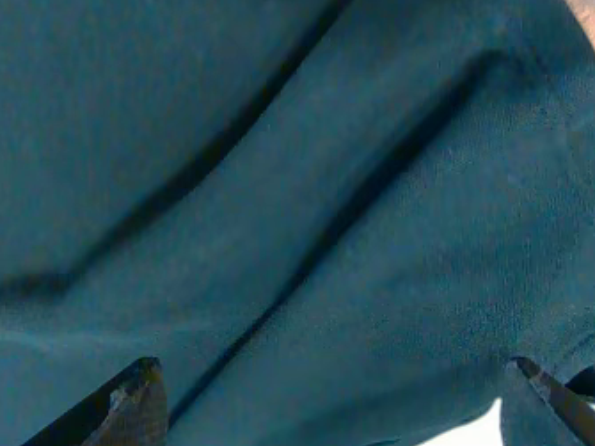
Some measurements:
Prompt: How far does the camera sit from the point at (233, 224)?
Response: 22.2 centimeters from the camera.

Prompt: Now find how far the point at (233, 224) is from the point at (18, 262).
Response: The distance is about 10.9 centimeters.

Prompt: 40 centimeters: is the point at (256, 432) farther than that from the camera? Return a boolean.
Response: False

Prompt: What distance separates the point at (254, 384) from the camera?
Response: 23.8 centimeters.

